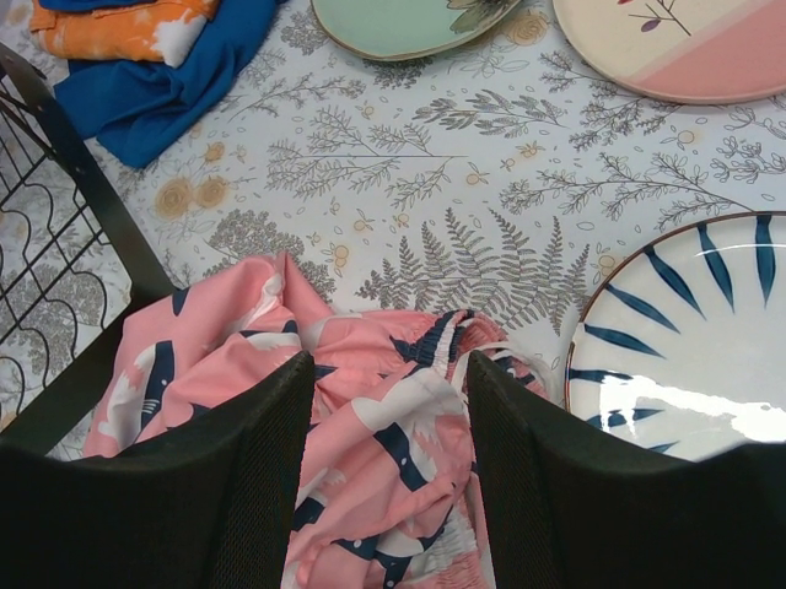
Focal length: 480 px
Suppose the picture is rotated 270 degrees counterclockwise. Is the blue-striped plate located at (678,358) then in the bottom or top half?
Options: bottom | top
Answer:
bottom
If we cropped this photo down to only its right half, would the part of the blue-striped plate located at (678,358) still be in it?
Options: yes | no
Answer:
yes
